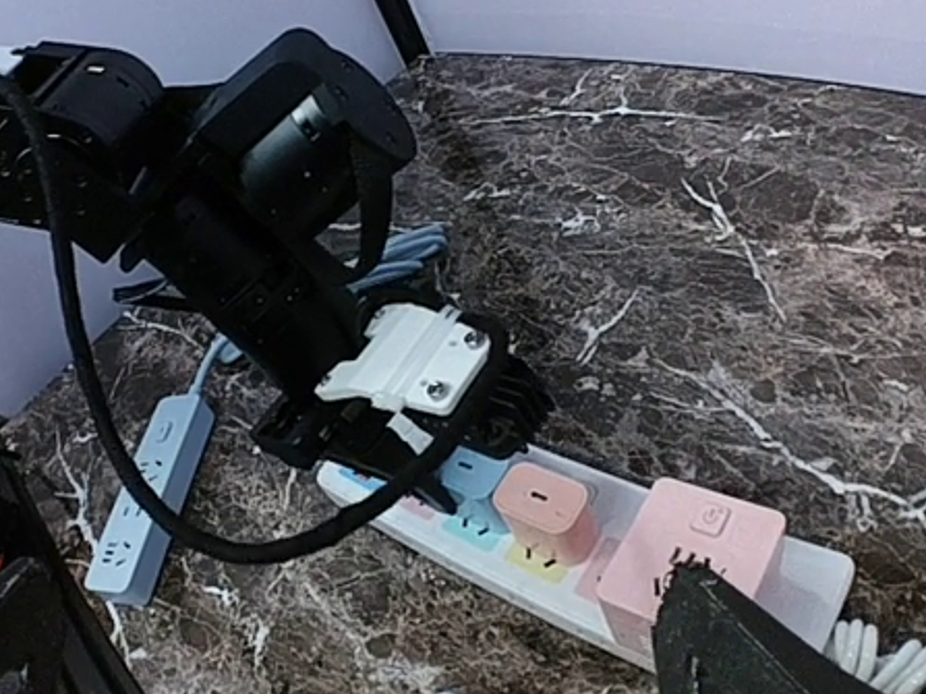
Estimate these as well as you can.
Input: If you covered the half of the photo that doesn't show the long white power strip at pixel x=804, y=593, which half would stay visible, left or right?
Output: Right.
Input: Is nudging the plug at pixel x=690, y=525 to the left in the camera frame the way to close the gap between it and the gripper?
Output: Yes.
